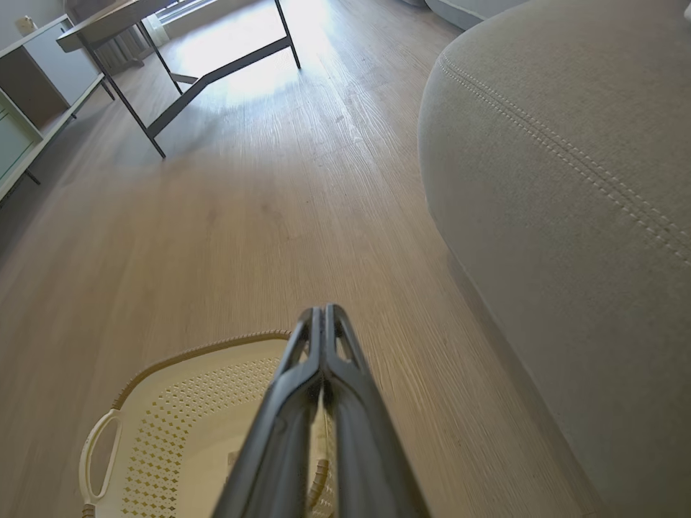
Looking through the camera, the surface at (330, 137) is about one hundred four centimetres away.
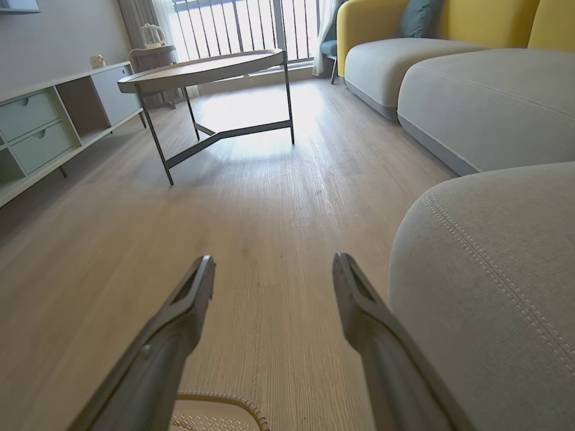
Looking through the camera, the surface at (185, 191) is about one hundred thirty centimetres away.
